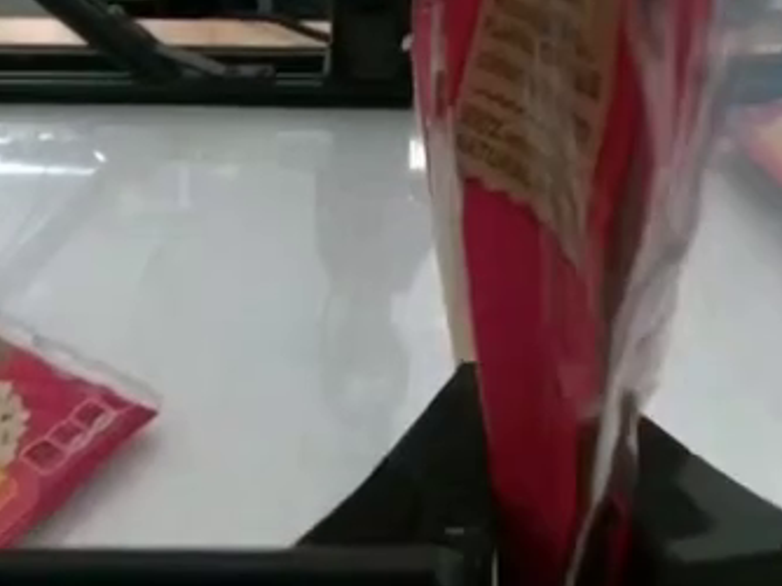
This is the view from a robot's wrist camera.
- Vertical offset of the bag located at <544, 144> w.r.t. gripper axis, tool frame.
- Move 4.2 centimeters up.
